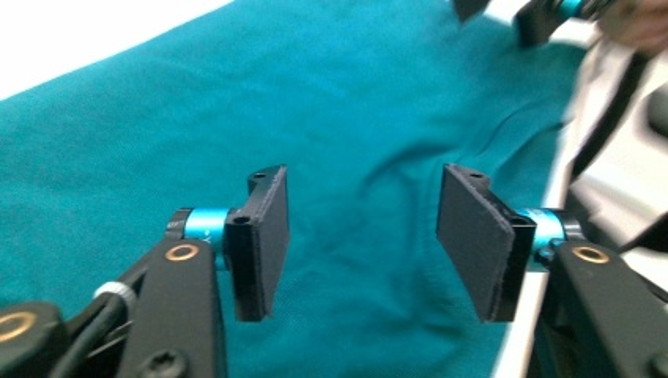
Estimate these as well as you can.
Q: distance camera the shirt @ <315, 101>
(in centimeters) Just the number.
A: 18.1
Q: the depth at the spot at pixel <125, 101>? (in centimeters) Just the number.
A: 15.3
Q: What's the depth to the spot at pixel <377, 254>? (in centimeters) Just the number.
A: 13.9
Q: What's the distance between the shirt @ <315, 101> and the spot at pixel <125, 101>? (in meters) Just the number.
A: 0.090
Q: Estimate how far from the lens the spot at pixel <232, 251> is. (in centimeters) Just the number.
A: 7.4
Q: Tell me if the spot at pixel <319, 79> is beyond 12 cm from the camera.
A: yes
